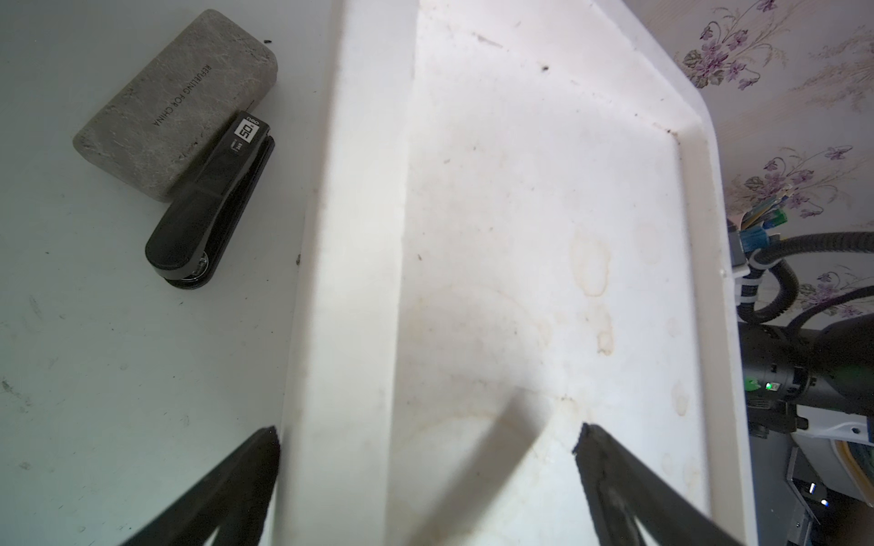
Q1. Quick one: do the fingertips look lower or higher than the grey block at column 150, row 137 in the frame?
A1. In the frame, the fingertips appear lower than the grey block at column 150, row 137.

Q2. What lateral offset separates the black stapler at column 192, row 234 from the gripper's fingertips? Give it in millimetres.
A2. Close to 175 mm left.

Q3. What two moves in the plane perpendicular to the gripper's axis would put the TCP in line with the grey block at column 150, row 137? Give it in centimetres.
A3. The gripper should go 22.2 cm left and 6.6 cm up.

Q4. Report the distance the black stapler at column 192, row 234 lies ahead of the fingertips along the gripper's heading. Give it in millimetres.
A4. 149 mm.

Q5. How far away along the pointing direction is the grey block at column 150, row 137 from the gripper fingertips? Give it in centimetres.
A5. 19.8 cm.

